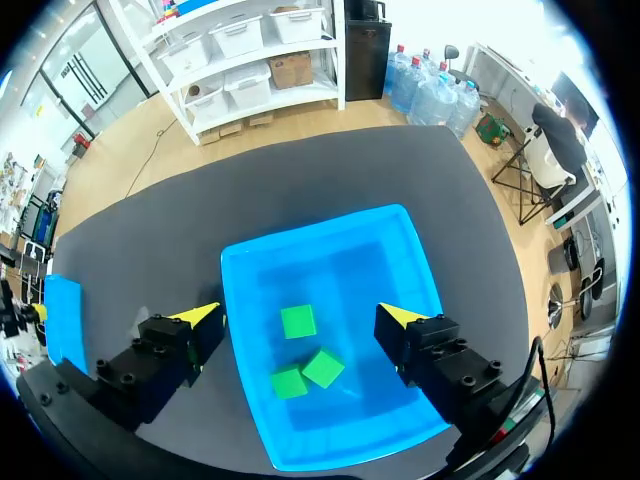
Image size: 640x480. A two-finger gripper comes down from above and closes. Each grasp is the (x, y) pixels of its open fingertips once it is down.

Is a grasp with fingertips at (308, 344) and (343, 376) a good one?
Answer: Yes

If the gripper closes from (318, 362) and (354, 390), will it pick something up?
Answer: No

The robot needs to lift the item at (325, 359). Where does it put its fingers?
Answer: [[318, 339], [332, 383]]

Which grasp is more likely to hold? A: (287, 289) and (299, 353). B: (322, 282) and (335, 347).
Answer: A

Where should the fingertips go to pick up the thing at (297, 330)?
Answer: [[278, 324], [326, 315]]

